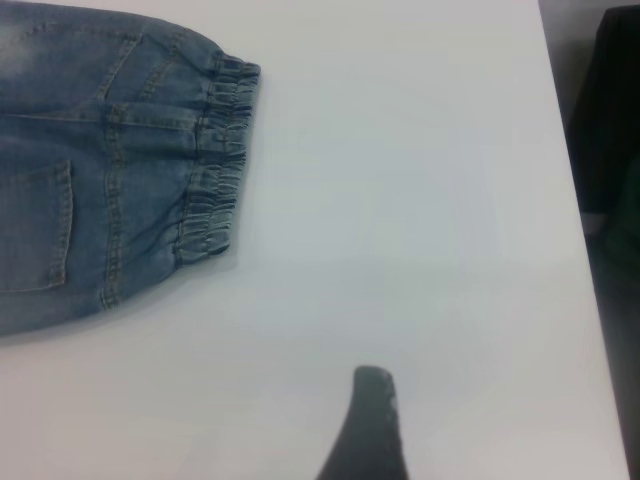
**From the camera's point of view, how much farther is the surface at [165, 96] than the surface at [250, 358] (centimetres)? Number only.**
12.9

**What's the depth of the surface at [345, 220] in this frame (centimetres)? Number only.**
48.5

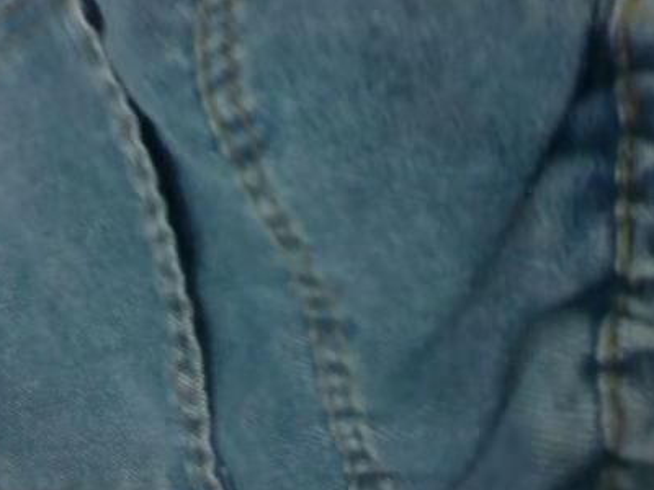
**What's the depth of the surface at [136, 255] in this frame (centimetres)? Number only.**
21.7

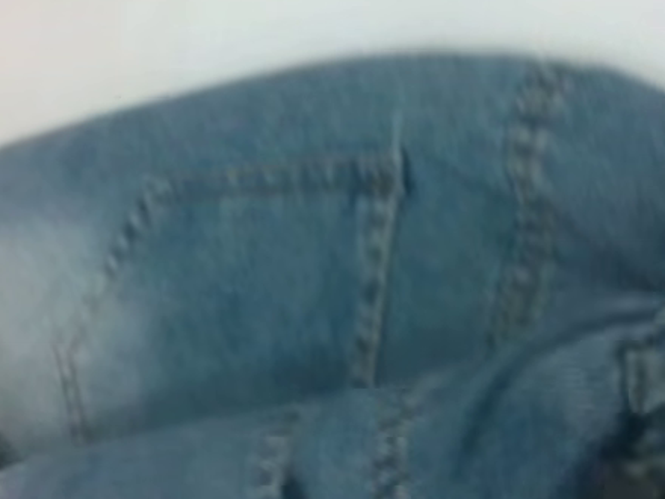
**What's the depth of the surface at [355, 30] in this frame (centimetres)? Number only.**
28.3

